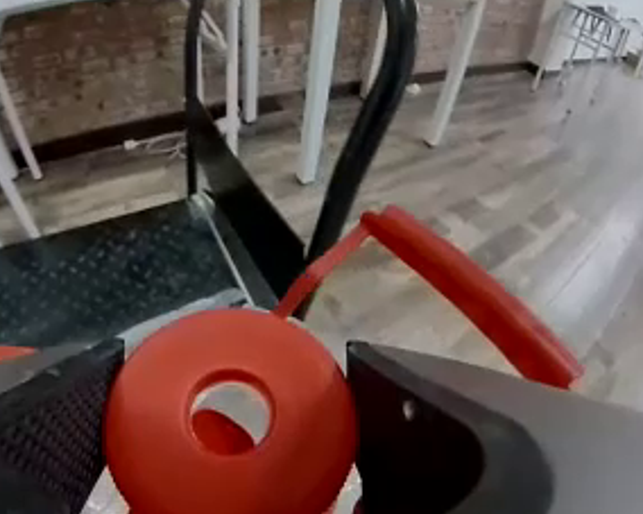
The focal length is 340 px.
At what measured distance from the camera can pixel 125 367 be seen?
0.078 meters

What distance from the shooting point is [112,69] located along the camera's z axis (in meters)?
0.998

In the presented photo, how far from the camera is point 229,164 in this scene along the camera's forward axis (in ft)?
1.646

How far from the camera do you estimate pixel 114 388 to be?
0.075 metres

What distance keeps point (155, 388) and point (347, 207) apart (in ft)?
0.880

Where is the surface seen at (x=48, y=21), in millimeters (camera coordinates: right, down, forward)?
(-897, -779, 729)

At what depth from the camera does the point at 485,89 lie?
224.9 cm

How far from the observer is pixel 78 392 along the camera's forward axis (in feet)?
0.204

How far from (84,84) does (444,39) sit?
2.110 meters

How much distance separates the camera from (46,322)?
589mm

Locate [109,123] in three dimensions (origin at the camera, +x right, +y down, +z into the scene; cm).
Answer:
(-86.5, -53.7, 115.4)

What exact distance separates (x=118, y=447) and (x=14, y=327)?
0.778m

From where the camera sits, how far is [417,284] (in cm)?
108.7

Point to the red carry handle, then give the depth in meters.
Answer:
(485, 302), 0.123 meters

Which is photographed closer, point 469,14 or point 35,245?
point 35,245

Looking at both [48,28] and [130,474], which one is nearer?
[130,474]

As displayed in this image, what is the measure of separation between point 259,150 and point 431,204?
72.3cm

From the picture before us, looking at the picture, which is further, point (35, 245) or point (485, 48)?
point (485, 48)

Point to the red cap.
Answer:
(225, 426)
